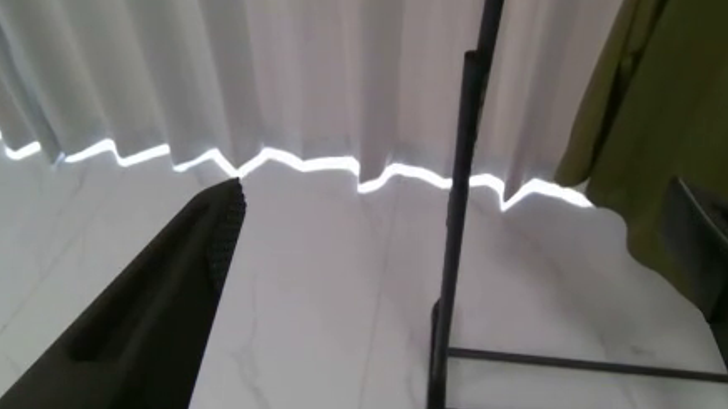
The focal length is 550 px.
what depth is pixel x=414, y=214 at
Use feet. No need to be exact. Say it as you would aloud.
Five feet
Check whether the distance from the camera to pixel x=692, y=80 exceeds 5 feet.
No
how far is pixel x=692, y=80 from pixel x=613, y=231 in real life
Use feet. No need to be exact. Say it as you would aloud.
Three feet
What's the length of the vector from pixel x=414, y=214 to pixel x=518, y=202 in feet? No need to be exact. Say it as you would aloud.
One foot
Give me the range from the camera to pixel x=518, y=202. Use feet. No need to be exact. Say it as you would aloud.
Five feet
